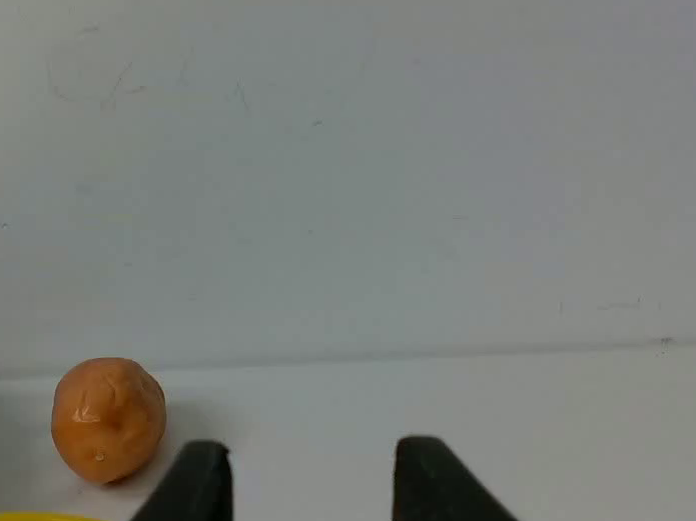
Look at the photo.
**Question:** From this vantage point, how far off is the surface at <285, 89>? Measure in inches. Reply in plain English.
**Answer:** About 21.5 in.

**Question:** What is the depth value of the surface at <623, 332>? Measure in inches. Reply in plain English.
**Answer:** It's roughly 23.9 in from the lens.

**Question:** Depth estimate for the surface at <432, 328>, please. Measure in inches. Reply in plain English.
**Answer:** It's roughly 24.0 in from the lens.

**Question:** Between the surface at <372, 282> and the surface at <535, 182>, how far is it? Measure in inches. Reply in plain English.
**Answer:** approx 4.7 in

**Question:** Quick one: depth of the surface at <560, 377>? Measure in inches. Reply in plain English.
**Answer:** About 22.6 in from the camera.

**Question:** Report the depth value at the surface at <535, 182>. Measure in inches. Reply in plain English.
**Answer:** Roughly 22.4 in from the viewpoint.

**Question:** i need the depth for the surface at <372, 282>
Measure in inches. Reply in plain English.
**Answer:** Close to 23.5 in.

